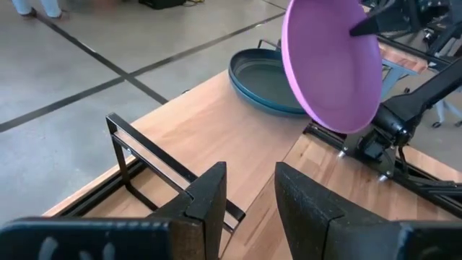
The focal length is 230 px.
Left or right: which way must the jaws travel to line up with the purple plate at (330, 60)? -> right
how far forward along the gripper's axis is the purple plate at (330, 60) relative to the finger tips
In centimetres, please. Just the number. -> 24.3
